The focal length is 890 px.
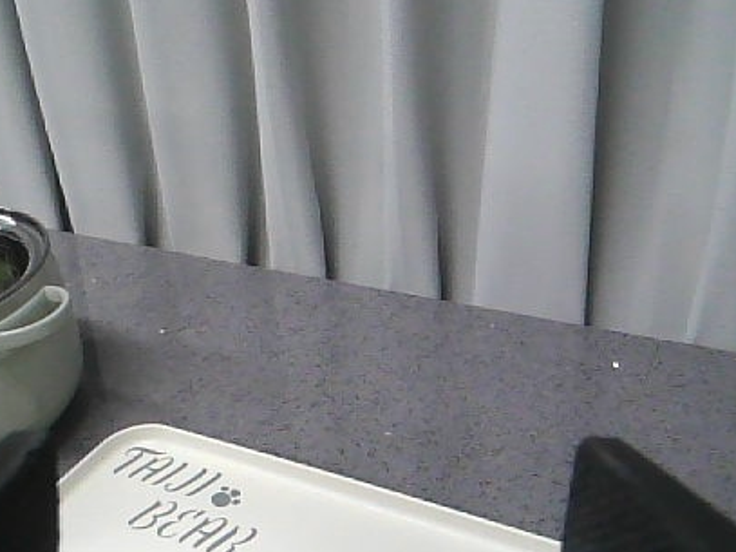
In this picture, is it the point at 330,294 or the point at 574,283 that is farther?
the point at 330,294

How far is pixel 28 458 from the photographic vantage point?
0.102 metres

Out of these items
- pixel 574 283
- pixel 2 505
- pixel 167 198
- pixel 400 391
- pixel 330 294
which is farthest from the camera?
pixel 167 198

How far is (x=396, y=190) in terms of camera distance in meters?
0.793

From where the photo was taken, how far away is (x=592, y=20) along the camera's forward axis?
0.660 meters

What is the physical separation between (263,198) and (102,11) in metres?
0.241

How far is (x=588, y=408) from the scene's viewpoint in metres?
0.678

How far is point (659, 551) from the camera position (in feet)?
0.310

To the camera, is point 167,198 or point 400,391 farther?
point 167,198

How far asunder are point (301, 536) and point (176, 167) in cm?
45.8

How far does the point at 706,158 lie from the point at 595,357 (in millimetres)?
176

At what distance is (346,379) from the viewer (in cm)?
72.3

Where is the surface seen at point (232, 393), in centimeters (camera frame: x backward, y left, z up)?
(-71.1, 10.8, -9.5)

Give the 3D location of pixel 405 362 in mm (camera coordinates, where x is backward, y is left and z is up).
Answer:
(-741, -31, -72)

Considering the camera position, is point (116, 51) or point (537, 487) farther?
point (116, 51)

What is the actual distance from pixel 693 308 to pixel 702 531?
0.683 metres

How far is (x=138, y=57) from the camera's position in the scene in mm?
836

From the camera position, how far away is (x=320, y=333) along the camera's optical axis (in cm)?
79.1

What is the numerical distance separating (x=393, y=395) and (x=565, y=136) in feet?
0.793

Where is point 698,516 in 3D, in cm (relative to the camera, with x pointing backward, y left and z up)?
(-9.7, -3.5, -2.5)

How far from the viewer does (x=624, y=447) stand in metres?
0.116

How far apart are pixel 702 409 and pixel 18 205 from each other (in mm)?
756

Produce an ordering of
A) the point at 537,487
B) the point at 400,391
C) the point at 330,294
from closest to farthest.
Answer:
the point at 537,487 < the point at 400,391 < the point at 330,294
